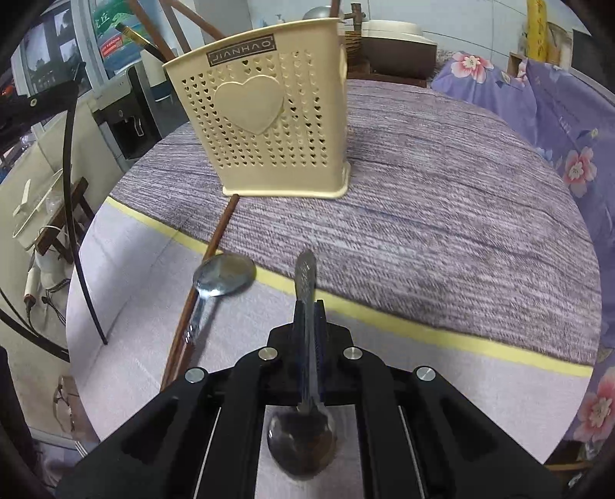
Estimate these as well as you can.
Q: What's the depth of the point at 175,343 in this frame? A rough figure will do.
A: About 6 in.
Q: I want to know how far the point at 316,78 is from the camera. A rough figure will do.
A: About 5 in.
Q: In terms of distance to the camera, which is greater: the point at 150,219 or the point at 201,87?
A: The point at 150,219.
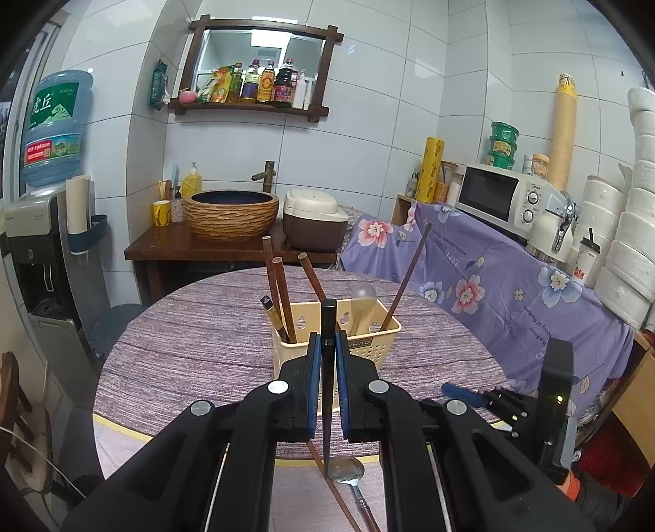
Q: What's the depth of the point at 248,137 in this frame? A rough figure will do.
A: About 41 in.
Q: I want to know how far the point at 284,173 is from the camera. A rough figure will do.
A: About 46 in.
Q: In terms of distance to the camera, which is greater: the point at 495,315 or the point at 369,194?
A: The point at 369,194.
